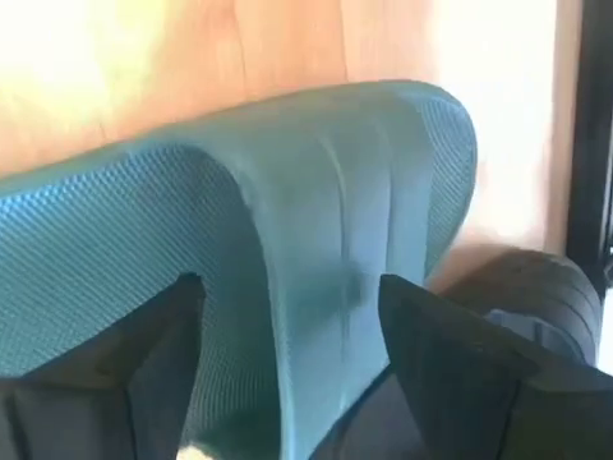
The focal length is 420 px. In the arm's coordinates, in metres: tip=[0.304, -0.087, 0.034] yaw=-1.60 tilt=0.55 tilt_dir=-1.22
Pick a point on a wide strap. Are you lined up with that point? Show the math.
Wide strap: at (328, 243)
Where the gripper would land: (295, 302)
Error right in the picture ≈ 0.007 m
Error up in the picture ≈ 0.016 m
Picture right, in the arm's axes = (cos(yaw), sin(yaw)) = (cos(-1.60), sin(-1.60)) = (-0.029, -1.000)
Picture up, in the arm's axes = (-sin(yaw), cos(yaw)) = (1.000, -0.029)
Move = error right * picture right + error up * picture up = 0.007 * (-0.029, -1.000) + 0.016 * (1.000, -0.029) = (0.016, -0.007) m
New position = tip + move = (0.304, -0.087) + (0.016, -0.007) = (0.320, -0.094) m
Distance to move = sqrt(0.016^2 + (-0.007)^2) = 0.017 m
Lined up (within 0.02 m)? 0.017 < 0.02, so yes
